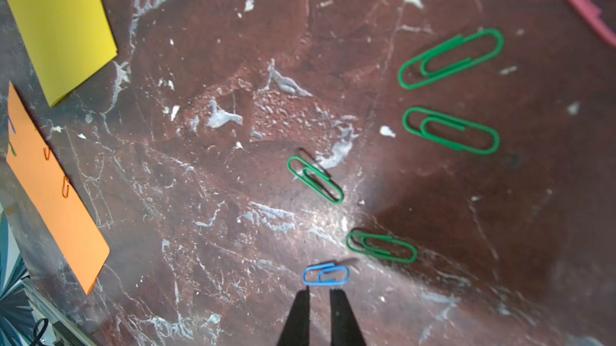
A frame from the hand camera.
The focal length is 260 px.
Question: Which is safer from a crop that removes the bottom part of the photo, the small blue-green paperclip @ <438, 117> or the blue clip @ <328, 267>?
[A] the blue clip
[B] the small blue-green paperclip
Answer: B

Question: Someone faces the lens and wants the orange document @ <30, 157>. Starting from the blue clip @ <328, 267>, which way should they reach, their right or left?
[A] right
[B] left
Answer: A

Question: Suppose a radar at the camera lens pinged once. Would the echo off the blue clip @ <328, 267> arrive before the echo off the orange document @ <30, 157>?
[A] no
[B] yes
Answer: B

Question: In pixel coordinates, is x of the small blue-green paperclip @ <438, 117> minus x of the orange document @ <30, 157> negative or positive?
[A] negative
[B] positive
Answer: B

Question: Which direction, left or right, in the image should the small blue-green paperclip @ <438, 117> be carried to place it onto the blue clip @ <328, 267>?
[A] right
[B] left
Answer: B

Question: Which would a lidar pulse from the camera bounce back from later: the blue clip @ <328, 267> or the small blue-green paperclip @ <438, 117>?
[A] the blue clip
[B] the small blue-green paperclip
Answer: A

